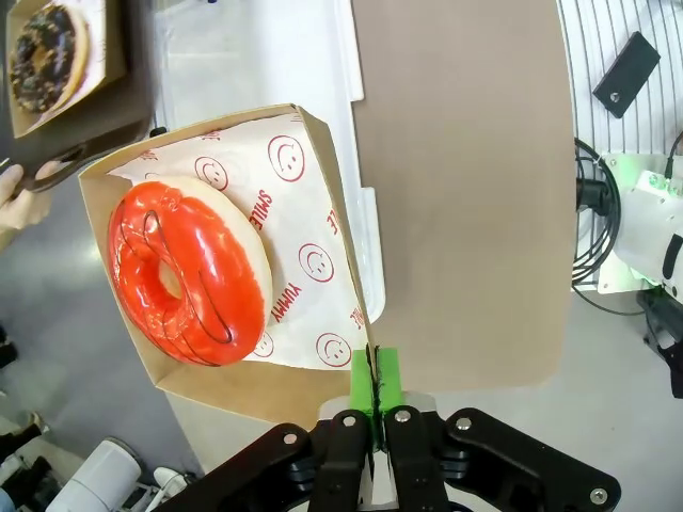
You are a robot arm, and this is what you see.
Q: What distance is there between the desk @ (459, 192) and pixel (424, 66)?
A: 15.5 cm.
Q: Estimate the camera's range to the desk @ (459, 192).
A: 44.3 cm.
Q: Is pixel (464, 65) less than 20 cm away from where the picture was taken? Answer yes or no.
A: No.
